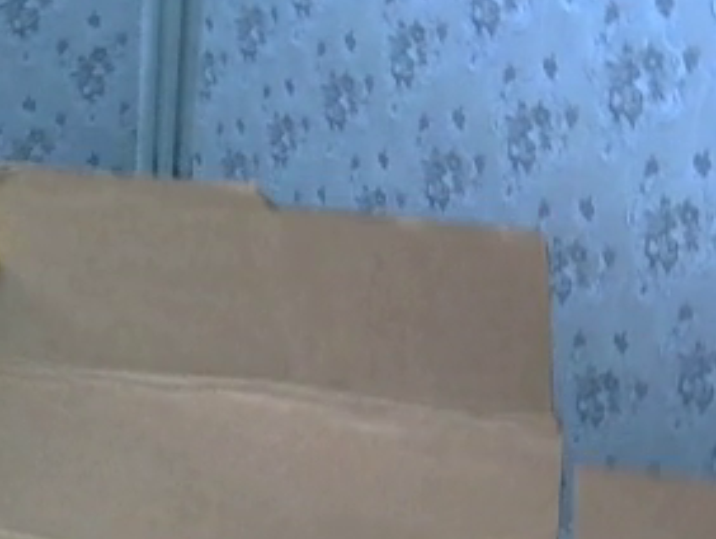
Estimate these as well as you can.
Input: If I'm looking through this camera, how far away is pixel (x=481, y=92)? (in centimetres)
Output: About 65.5 centimetres
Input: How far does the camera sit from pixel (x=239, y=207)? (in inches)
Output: About 7.2 inches
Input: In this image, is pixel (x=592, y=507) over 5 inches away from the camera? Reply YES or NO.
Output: YES
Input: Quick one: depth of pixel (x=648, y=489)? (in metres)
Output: About 0.187 metres
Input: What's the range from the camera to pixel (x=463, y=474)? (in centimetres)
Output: About 19.8 centimetres
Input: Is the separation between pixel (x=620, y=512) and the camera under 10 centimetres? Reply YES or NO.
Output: NO
